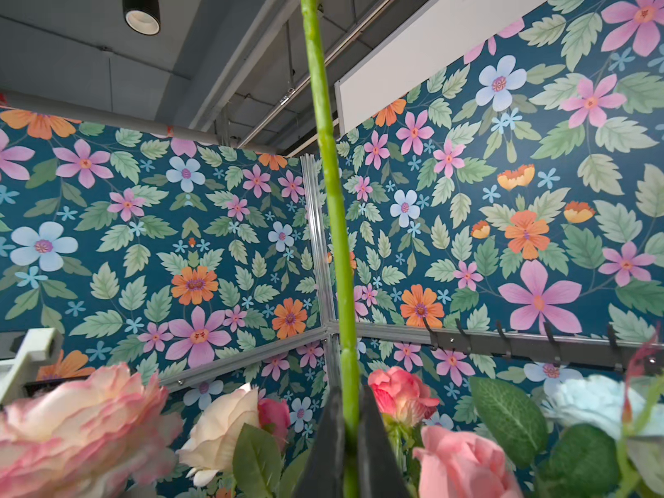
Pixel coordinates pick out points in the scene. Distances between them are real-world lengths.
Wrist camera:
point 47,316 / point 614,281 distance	96 centimeters.
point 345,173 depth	84 centimeters.
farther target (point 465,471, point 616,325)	Point 616,325.
